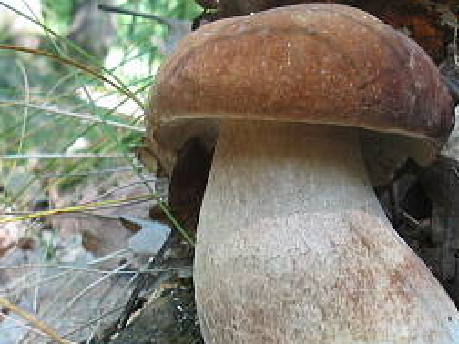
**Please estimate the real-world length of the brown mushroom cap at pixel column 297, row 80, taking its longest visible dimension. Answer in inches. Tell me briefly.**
Approximately 2.8 inches.

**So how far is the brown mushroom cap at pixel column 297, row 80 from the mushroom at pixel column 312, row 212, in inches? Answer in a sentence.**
I get 1.8 inches.

